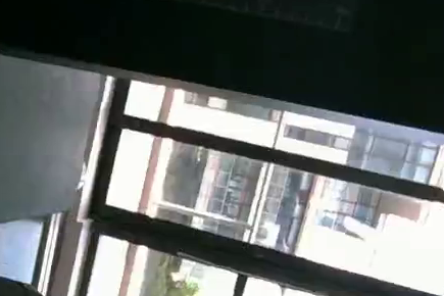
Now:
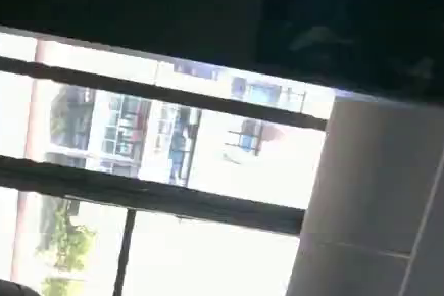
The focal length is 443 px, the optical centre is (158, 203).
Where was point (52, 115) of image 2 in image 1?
[167, 173]
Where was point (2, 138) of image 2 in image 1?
[120, 191]
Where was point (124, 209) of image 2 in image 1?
[234, 274]
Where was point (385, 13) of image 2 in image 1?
out of view
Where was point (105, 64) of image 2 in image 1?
[226, 127]
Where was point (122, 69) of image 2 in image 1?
[243, 132]
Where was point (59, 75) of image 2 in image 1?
[179, 134]
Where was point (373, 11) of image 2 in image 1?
out of view
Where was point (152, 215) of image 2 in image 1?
[259, 282]
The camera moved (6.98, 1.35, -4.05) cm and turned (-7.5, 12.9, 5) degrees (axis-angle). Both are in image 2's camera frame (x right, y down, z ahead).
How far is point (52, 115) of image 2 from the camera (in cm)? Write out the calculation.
Same point in image 1: (167, 173)
Lens distortion: small
Without the rotation = (167, 173) rotated by (7.5, -12.9, -5) degrees = (60, 116)
Disparity in x = 60 - 52 = 8 px, too small to triangulate
Depth by eye ≈ 266.0 cm
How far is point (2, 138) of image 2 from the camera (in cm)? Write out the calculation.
Same point in image 1: (120, 191)
Lens distortion: small
Without the rotation = (120, 191) rotated by (7.5, -12.9, -5) degrees = (11, 138)
Disparity in x = 11 - 2 = 9 px, too small to triangulate
Depth by eye ≈ 267.7 cm
